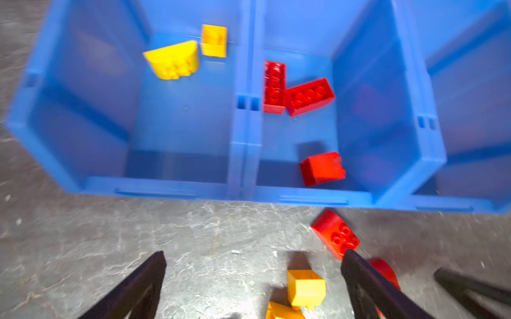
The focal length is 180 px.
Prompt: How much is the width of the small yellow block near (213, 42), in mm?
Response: About 34 millimeters across.

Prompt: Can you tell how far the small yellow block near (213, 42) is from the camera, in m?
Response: About 0.249 meters.

